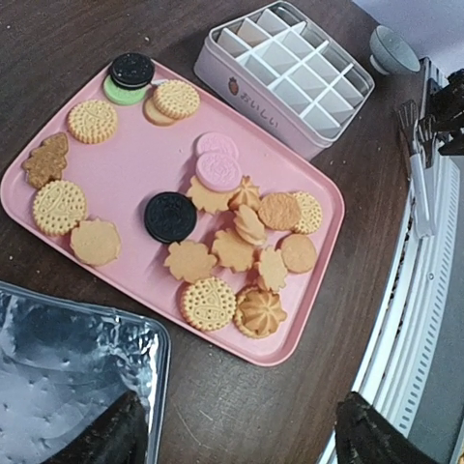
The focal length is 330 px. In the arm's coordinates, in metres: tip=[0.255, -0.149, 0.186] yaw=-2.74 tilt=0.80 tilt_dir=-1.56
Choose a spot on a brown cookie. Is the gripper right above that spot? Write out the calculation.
Brown cookie: at (278, 212)
Spot straight below the gripper: (165, 365)
Gap right in the picture: about 0.103 m
Gap up in the picture: about 0.145 m
Picture right, in the arm's axes = (cos(yaw), sin(yaw)) = (cos(-2.74), sin(-2.74)) = (-0.920, -0.391)
Picture up, in the arm's axes = (-sin(yaw), cos(yaw)) = (0.391, -0.920)
Move = gap right * picture right + gap up * picture up = 0.103 * (-0.920, -0.391) + 0.145 * (0.391, -0.920) = (-0.038, -0.174) m
Goal = tip + move = (0.255, -0.149) + (-0.038, -0.174) = (0.217, -0.323) m
Length of the move = sqrt((-0.038)^2 + (-0.174)^2) = 0.178 m
Lined up (within 0.02 m)? 0.178 >= 0.02, so no
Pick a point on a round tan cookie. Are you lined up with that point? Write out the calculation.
Round tan cookie: at (59, 207)
Spot straight below the gripper: (165, 365)
Gap right in the picture: about -0.099 m
Gap up in the picture: about 0.120 m
Picture right, in the arm's axes = (cos(yaw), sin(yaw)) = (cos(-2.74), sin(-2.74)) = (-0.920, -0.391)
Picture up, in the arm's axes = (-sin(yaw), cos(yaw)) = (0.391, -0.920)
Move = gap right * picture right + gap up * picture up = -0.099 * (-0.920, -0.391) + 0.120 * (0.391, -0.920) = (0.138, -0.072) m
Goal = tip + move = (0.255, -0.149) + (0.138, -0.072) = (0.393, -0.221) m
Length of the move = sqrt(0.138^2 + (-0.072)^2) = 0.156 m
Lined up (within 0.02 m)? 0.156 >= 0.02, so no
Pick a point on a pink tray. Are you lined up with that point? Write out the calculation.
Pink tray: at (147, 159)
Spot straight below the gripper: (165, 365)
Gap right in the picture: about -0.028 m
Gap up in the picture: about 0.182 m
Picture right, in the arm's axes = (cos(yaw), sin(yaw)) = (cos(-2.74), sin(-2.74)) = (-0.920, -0.391)
Picture up, in the arm's axes = (-sin(yaw), cos(yaw)) = (0.391, -0.920)
Move = gap right * picture right + gap up * picture up = -0.028 * (-0.920, -0.391) + 0.182 * (0.391, -0.920) = (0.097, -0.156) m
Goal = tip + move = (0.255, -0.149) + (0.097, -0.156) = (0.352, -0.305) m
Length of the move = sqrt(0.097^2 + (-0.156)^2) = 0.184 m
Lined up (within 0.02 m)? 0.184 >= 0.02, so no
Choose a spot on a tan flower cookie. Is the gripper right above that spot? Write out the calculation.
Tan flower cookie: at (235, 253)
Spot straight below the gripper: (165, 365)
Gap right in the picture: about 0.056 m
Gap up in the picture: about 0.097 m
Picture right, in the arm's axes = (cos(yaw), sin(yaw)) = (cos(-2.74), sin(-2.74)) = (-0.920, -0.391)
Picture up, in the arm's axes = (-sin(yaw), cos(yaw)) = (0.391, -0.920)
Move = gap right * picture right + gap up * picture up = 0.056 * (-0.920, -0.391) + 0.097 * (0.391, -0.920) = (-0.014, -0.111) m
Goal = tip + move = (0.255, -0.149) + (-0.014, -0.111) = (0.241, -0.260) m
Length of the move = sqrt((-0.014)^2 + (-0.111)^2) = 0.112 m
Lined up (within 0.02 m)? 0.112 >= 0.02, so no
